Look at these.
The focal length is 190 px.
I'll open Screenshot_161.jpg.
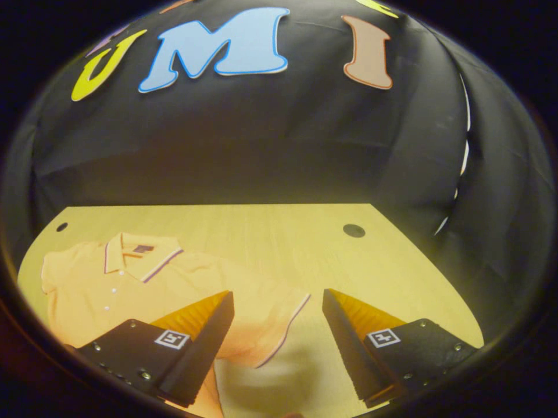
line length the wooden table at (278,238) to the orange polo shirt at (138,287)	10.9 in
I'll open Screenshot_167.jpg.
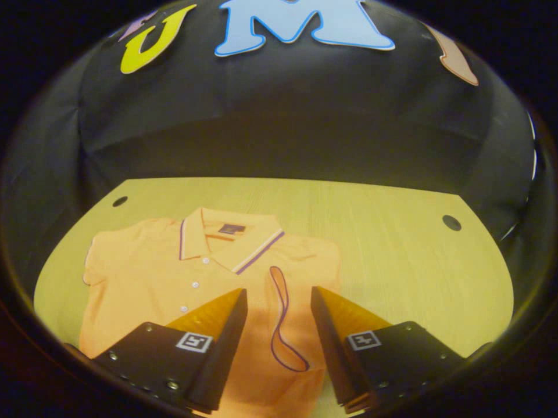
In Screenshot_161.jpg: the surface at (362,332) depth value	2.8 in
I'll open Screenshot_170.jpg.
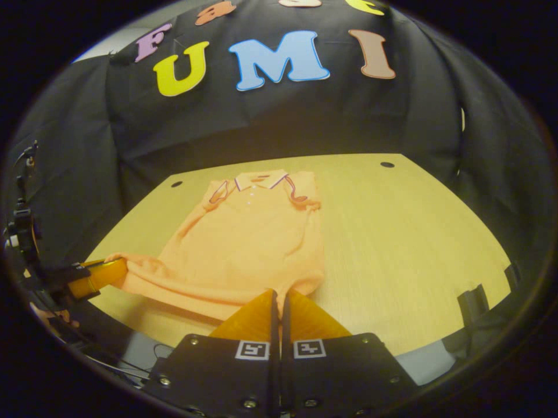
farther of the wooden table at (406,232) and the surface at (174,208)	the surface at (174,208)
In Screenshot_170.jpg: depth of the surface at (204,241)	14.4 in
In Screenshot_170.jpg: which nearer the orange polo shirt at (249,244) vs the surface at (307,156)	the orange polo shirt at (249,244)
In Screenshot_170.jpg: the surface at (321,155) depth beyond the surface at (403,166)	6.1 in
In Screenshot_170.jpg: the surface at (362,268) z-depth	10.5 in
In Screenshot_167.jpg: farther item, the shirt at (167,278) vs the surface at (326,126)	the surface at (326,126)
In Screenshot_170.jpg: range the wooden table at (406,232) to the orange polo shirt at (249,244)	12.5 in
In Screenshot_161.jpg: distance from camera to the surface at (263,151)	15.5 in
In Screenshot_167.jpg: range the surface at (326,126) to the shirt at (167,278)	15.5 in
